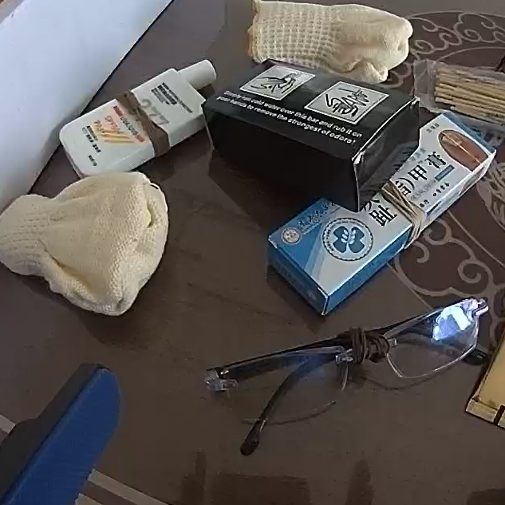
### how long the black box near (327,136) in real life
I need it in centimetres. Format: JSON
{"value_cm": 11.0}

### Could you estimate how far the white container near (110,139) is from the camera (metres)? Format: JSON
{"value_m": 0.257}

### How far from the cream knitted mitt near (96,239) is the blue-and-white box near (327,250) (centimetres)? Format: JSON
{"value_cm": 10.3}

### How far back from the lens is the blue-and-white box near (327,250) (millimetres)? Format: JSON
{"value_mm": 225}

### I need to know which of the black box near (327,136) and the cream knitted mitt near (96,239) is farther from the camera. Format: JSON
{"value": "black box"}

